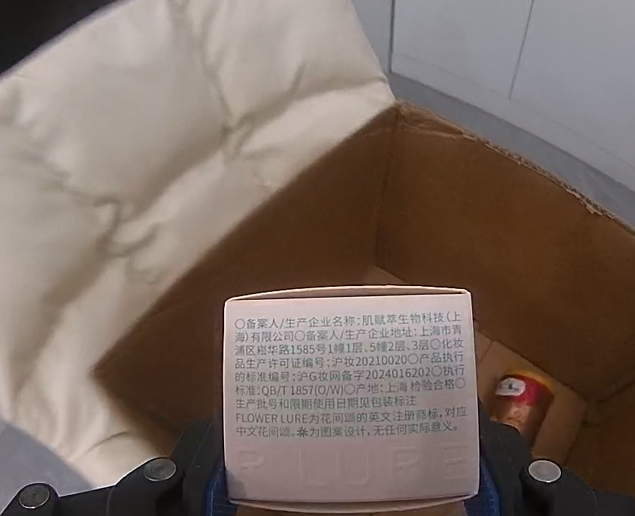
Which sits closer to the camera, the spot at pixel [12, 258] or the spot at pixel [73, 256], in this frame?
A) the spot at pixel [12, 258] B) the spot at pixel [73, 256]
Answer:
A
If you measured from the camera, would the spot at pixel [492, 437] or the spot at pixel [87, 107] be closer?
A) the spot at pixel [492, 437] B) the spot at pixel [87, 107]
Answer:
A
Tell me how far into the scene the spot at pixel [84, 371] sits, measured from the camera.
A) 110.9 cm B) 57.3 cm C) 29.6 cm
Answer:
C
What distance is the spot at pixel [616, 330] from the camera at?
A) 14.7 cm B) 29.5 cm C) 59.4 cm D) 7.3 cm
Answer:
B
